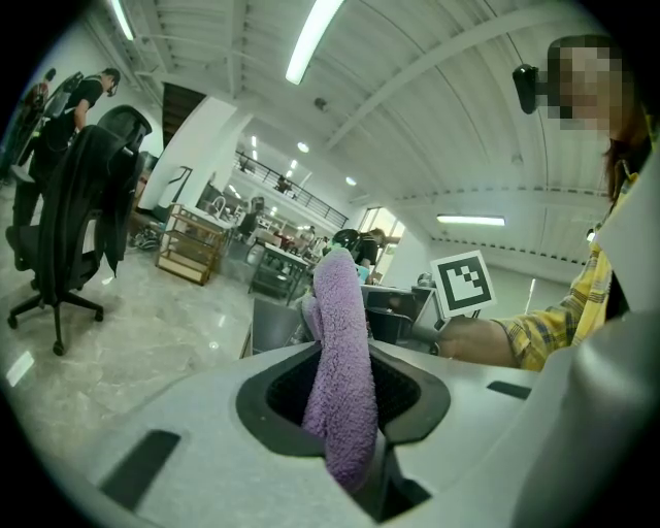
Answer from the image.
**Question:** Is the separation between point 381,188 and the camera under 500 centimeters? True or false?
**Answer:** True.

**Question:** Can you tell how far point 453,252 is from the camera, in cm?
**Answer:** 369.6 centimeters.

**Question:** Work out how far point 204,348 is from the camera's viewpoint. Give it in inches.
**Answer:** 33.7 inches.

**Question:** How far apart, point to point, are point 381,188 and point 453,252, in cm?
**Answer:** 265.9 centimeters.

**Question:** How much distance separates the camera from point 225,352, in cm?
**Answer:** 95.1 centimeters.

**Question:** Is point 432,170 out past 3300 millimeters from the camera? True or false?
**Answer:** False.

